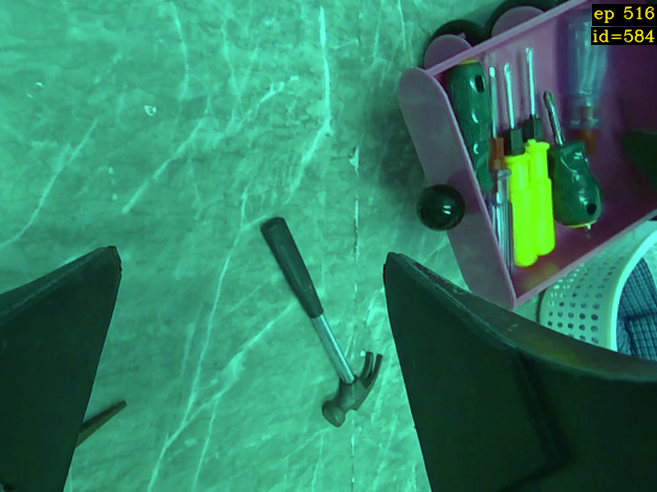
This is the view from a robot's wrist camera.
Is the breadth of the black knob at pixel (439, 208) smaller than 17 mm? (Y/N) N
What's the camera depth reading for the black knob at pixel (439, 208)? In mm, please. Maybe 295 mm.
